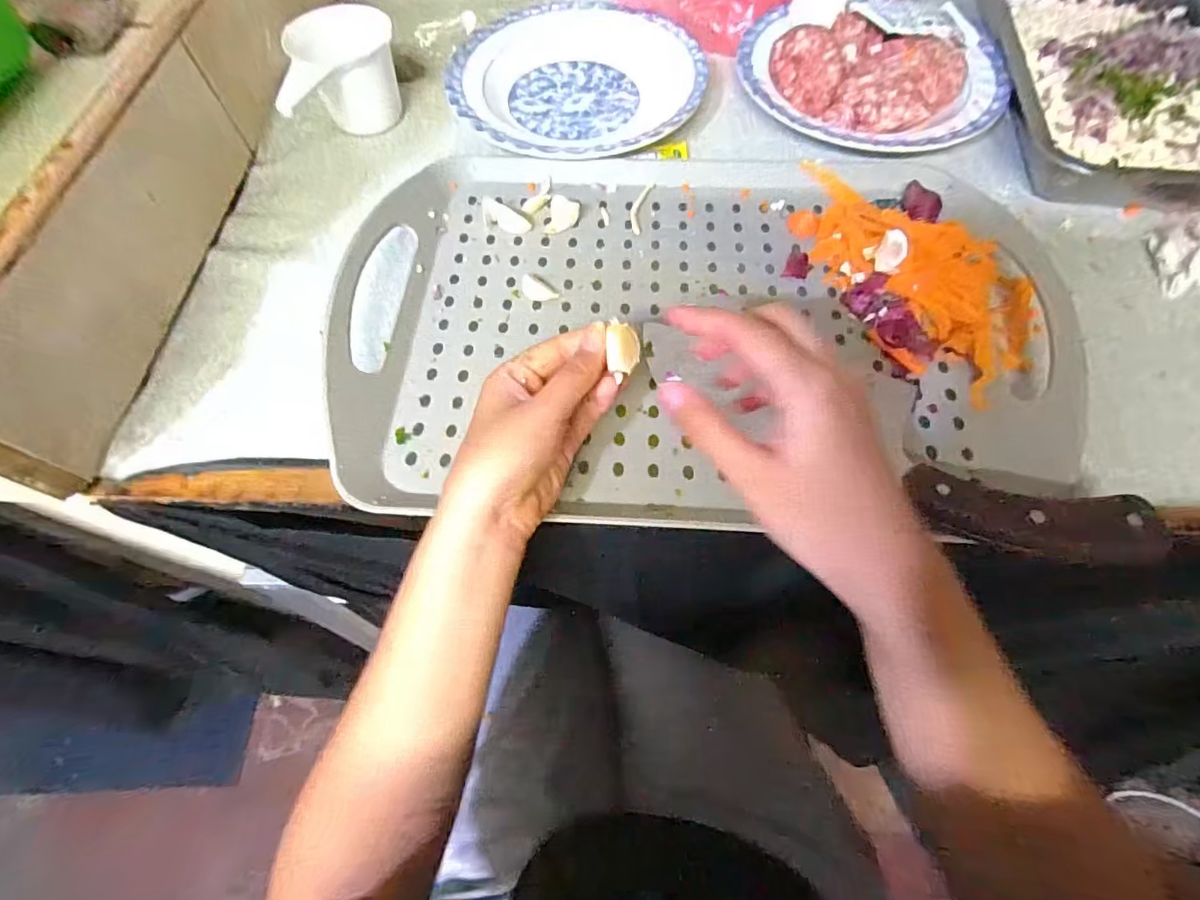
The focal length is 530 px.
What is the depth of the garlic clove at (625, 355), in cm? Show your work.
Edges: (619, 321), (619, 384)
True size ≈ 3.3 cm
Apparent size = 384 - 321 = 63 px
Depth = focal length × true size / apparent size = 530 × 3.3 / 63 = 27.8 cm
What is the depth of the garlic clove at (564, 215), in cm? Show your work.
Edges: (558, 194), (558, 234)
True size ≈ 3.0 cm
Apparent size = 234 - 194 = 40 px
Depth = focal length × true size / apparent size = 530 × 3.0 / 40 = 39.8 cm
